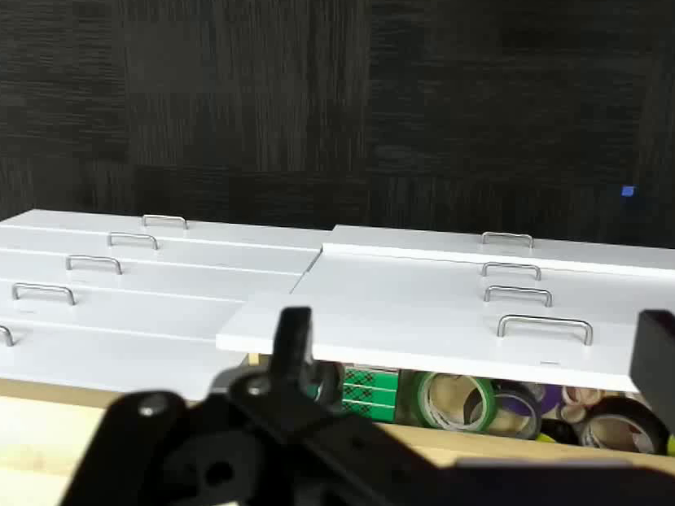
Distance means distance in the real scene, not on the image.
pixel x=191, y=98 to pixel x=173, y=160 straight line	17cm
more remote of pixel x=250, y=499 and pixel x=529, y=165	Pixel x=529, y=165
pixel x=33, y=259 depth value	121cm
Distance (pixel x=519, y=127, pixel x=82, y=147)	110cm
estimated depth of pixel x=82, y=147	159cm
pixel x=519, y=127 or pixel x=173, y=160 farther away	Pixel x=173, y=160
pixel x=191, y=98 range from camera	149cm
